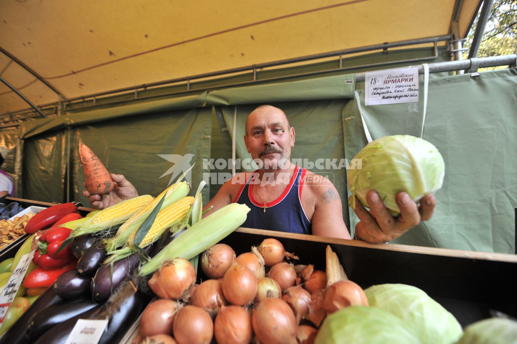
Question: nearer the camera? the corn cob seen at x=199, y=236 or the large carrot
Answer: The corn cob.

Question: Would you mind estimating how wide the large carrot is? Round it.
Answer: 7 centimetres.

